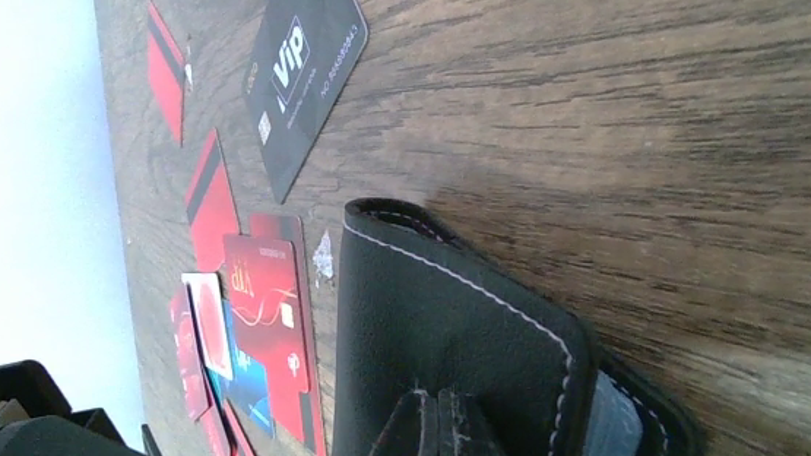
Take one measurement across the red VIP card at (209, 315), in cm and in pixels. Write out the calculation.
Physical span ≈ 5.9 cm
Edges: (199, 274), (225, 377)
Apparent span = √((225 − 199)² + (377 − 274)²) = 106 px
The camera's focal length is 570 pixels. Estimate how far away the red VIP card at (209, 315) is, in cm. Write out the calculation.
Depth = focal length × physical span ÷ apparent span = 570 × 5.9 ÷ 106 = 31.7 cm
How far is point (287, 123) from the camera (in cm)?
18.7
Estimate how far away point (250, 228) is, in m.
0.23
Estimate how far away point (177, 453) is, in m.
0.47
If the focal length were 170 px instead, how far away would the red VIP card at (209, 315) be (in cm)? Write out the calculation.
Depth = focal length × physical span ÷ apparent span = 170 × 5.9 ÷ 106 = 9.5 cm
